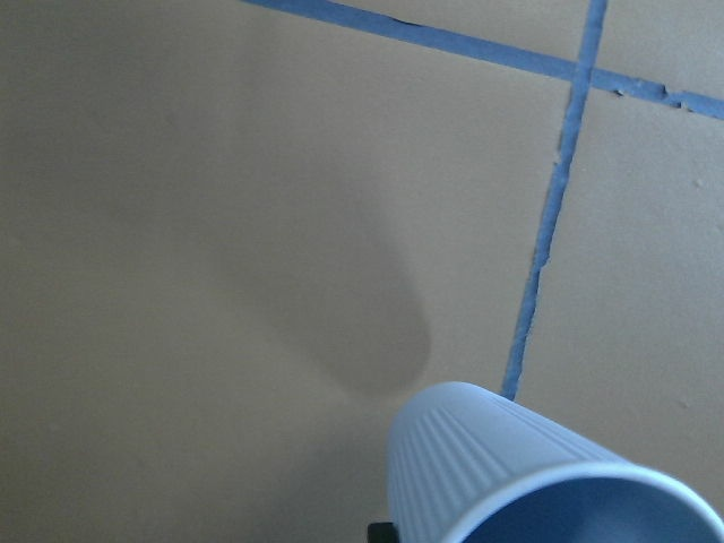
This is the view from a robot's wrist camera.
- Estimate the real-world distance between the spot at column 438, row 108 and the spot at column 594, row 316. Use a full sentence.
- Measured point to point, the spot at column 438, row 108 and the spot at column 594, row 316 are 13.4 cm apart.
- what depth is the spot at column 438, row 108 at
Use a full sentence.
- From the look of it, the spot at column 438, row 108 is 25.2 cm from the camera.
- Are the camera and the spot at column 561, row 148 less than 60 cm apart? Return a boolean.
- True
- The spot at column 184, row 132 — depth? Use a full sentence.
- In this image, the depth of the spot at column 184, row 132 is roughly 23.8 cm.
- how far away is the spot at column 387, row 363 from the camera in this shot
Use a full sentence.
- In camera coordinates, the spot at column 387, row 363 has a depth of 26.3 cm.
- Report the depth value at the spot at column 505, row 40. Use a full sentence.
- The picture puts the spot at column 505, row 40 at a depth of 25.3 cm.
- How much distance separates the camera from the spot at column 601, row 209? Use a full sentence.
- The spot at column 601, row 209 sits 26.9 cm from the camera.
